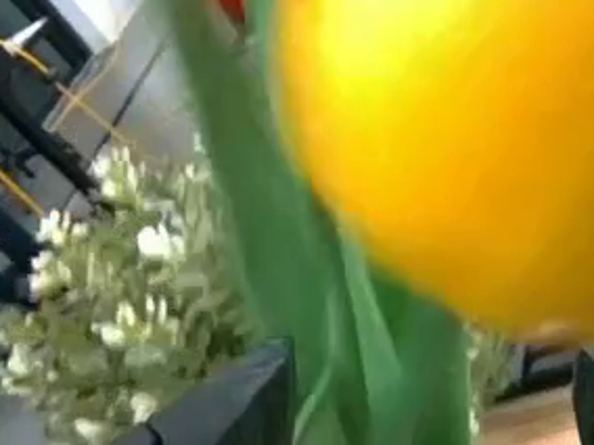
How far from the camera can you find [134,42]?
4.834m

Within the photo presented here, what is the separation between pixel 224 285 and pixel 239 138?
0.076 metres

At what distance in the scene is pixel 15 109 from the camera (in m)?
2.691

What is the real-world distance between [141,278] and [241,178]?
0.083 meters

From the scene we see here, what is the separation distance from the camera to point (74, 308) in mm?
215

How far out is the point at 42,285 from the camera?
23.3cm

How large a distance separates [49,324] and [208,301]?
0.194 ft

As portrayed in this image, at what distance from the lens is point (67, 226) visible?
0.782 ft

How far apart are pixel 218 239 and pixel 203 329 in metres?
0.028

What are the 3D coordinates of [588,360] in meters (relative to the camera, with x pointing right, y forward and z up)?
(0.043, 0.095, -0.020)

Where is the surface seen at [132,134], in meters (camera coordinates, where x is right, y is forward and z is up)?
(-0.805, 3.541, 0.433)

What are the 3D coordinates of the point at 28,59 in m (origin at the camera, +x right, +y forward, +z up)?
(-0.928, 2.530, 0.566)

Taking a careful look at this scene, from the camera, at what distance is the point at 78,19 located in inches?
197.29

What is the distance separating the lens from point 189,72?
0.404ft

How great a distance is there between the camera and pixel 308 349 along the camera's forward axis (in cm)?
14.2

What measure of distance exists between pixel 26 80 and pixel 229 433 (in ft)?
9.150

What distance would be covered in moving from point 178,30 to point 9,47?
2.623 m

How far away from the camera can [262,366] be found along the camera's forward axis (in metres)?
0.093
